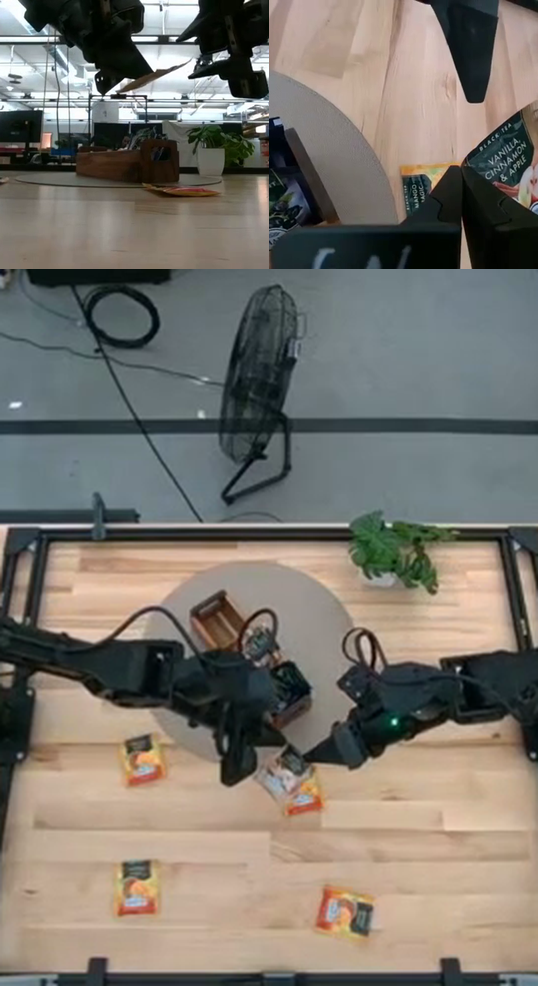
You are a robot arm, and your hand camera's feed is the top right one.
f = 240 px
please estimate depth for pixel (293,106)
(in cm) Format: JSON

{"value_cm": 25.7}

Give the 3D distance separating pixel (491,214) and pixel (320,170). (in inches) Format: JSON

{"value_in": 7.8}

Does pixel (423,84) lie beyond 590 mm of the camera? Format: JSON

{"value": false}

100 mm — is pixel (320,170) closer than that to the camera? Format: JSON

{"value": false}

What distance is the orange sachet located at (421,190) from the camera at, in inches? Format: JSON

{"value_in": 9.4}

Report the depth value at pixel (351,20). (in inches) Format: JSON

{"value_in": 12.9}

